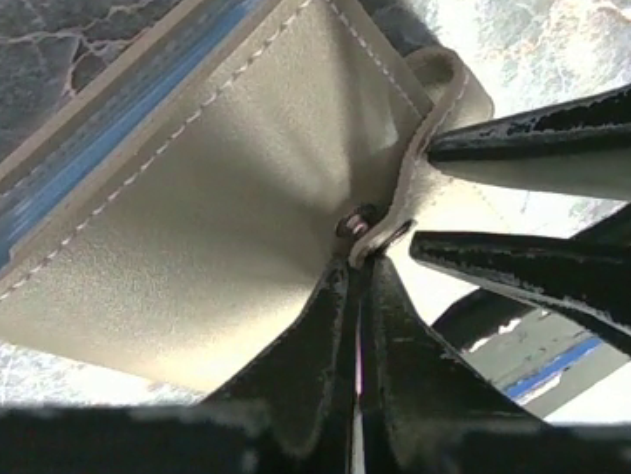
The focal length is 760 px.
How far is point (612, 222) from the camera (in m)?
0.237
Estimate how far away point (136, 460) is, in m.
0.032
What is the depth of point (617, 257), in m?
0.099
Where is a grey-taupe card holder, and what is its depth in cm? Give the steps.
Location: (128, 255)
Opposite edges: (19, 344), (385, 40)
Apparent size = √((385 − 19)² + (344 − 40)²) = 476 px
Real size ≈ 7.2 cm
Depth = focal length × real size ÷ apparent size = 760 × 7.2 ÷ 476 = 11.5 cm
